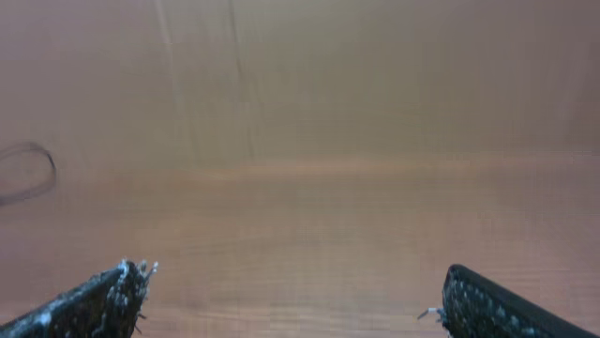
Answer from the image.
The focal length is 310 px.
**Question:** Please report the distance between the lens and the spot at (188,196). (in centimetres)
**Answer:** Depth: 54.2 centimetres.

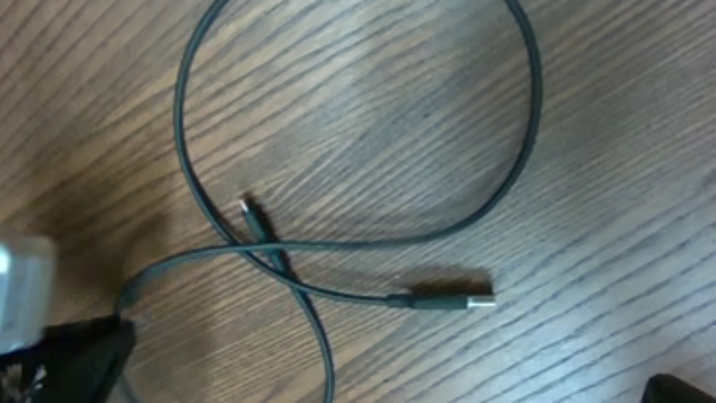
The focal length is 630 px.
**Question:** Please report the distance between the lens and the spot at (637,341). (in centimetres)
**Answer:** Depth: 29.9 centimetres.

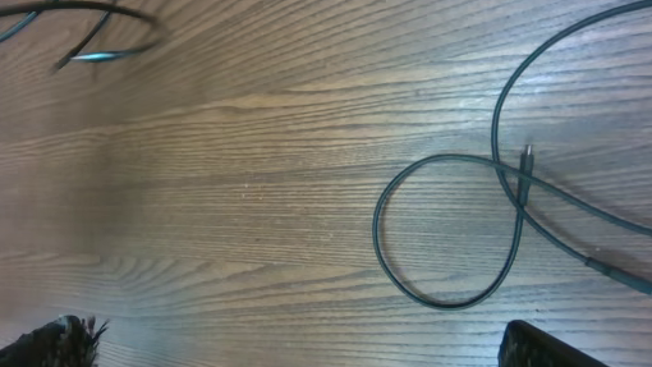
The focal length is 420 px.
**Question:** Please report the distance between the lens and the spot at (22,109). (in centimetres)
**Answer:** Depth: 54.6 centimetres.

